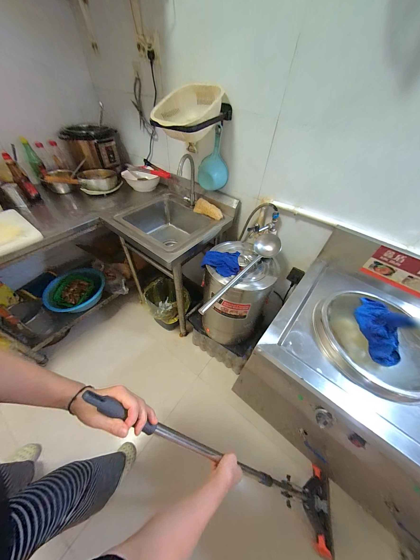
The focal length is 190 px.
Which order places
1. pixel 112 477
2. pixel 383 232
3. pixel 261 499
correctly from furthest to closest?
pixel 261 499
pixel 112 477
pixel 383 232

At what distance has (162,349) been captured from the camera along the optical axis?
127.9 centimetres

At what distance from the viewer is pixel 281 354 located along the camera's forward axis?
1.701 feet

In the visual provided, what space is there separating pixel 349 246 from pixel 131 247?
1.009 m

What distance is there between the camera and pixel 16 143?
2.976ft

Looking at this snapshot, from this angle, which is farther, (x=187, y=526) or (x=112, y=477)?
(x=112, y=477)

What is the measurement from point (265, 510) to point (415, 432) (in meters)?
1.149

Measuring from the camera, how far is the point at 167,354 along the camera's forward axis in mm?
1266

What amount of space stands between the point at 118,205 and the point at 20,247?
45.4cm

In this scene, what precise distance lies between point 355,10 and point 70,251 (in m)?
1.728

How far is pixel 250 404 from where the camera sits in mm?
919

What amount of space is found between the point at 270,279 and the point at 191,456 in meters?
0.935

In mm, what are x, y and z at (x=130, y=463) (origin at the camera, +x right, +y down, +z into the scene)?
(-376, 864, 885)

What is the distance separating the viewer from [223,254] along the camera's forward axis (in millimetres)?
838

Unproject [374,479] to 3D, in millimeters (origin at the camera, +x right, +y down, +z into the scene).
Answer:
(490, 597, 561)

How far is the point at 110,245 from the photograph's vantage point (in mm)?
1439

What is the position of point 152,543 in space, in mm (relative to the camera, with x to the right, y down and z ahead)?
(-85, 390, 279)

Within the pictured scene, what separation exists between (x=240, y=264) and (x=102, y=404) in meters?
0.672

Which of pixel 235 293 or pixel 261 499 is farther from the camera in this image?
pixel 261 499

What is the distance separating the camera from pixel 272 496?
108.6 cm

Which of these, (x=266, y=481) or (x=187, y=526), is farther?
(x=266, y=481)

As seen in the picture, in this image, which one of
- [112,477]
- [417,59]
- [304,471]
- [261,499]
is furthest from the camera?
[261,499]

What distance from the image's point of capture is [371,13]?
0.541 m
